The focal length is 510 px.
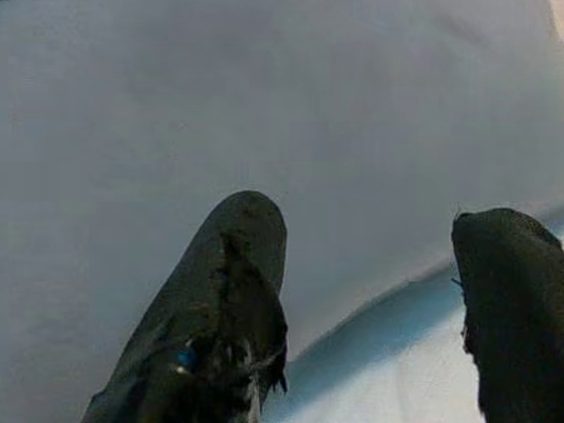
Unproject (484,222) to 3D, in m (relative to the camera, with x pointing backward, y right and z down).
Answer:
(-0.088, 0.036, 0.002)

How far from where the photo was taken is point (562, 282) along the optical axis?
0.067m

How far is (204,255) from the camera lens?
7.7cm

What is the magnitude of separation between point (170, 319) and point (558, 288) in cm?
5.1

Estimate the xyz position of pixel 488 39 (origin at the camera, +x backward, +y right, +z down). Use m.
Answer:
(-0.224, 0.095, -0.079)

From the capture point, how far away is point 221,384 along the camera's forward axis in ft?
0.214

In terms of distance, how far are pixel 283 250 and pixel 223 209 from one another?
0.013m

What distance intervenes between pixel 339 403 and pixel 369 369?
2.2cm

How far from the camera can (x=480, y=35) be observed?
222 mm

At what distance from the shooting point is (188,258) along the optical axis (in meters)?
0.080

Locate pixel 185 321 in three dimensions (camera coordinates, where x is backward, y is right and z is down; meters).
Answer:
(-0.065, -0.012, 0.013)

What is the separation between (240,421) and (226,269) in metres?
0.020

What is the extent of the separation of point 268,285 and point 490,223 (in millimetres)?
40

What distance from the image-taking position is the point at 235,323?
0.069 metres

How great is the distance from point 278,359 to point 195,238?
0.080 ft

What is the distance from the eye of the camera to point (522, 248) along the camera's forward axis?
0.244 feet

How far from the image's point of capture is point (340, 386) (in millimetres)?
262

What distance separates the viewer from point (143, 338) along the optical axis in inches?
2.64
